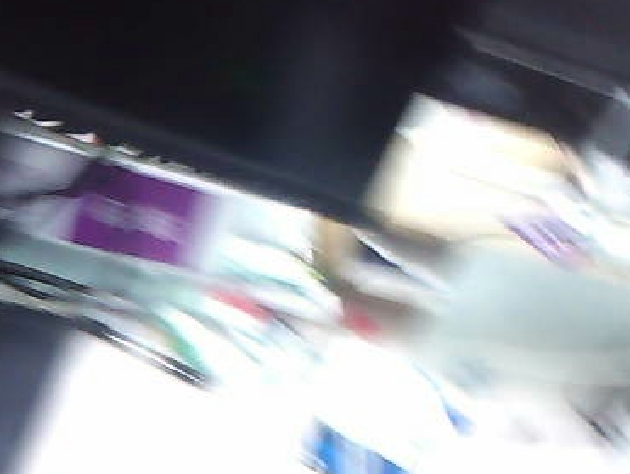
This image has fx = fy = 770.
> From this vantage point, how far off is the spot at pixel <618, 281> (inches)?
28.8 inches or so.
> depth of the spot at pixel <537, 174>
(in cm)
Close to 94.1 centimeters.
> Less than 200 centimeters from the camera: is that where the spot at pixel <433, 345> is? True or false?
true
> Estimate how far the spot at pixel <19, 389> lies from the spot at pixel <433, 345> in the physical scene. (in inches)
roughly 15.0 inches
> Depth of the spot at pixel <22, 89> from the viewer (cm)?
It's about 39.9 centimeters away.
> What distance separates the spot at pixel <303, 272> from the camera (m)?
I'd say 0.755 meters.
